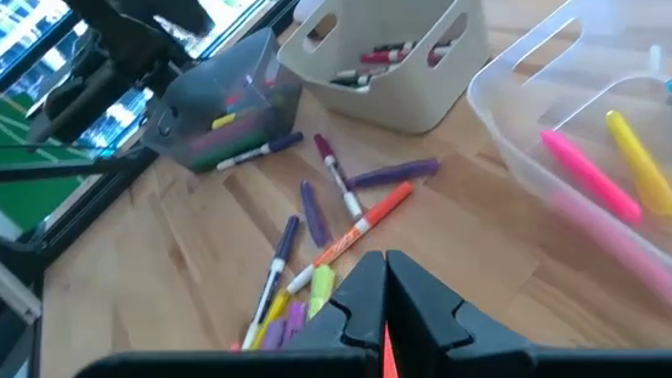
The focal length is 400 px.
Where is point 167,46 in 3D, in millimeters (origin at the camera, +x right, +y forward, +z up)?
(-253, 605, 214)

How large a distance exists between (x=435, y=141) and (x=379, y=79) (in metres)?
0.079

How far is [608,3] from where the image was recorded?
9.89 inches

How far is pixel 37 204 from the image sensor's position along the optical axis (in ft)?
9.675

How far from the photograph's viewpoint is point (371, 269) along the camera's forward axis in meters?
0.091

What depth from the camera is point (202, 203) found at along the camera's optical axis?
50.6 centimetres

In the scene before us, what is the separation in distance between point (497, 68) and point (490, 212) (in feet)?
0.326

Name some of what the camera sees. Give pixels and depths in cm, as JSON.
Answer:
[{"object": "white basket", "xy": [378, 52], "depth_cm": 47.3}]

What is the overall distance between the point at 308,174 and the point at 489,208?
20.1 centimetres

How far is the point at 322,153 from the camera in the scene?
420 mm

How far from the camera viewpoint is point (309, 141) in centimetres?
45.9

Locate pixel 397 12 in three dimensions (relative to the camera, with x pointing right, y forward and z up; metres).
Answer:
(0.071, 0.448, 0.199)

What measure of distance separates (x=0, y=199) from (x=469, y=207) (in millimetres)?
3522

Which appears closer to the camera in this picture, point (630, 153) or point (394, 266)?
point (394, 266)

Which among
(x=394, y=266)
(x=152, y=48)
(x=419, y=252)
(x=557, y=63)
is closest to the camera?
(x=394, y=266)

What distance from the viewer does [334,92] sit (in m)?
0.401

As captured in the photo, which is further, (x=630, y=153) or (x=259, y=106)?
(x=259, y=106)

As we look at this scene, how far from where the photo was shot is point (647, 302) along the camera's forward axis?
0.201 m
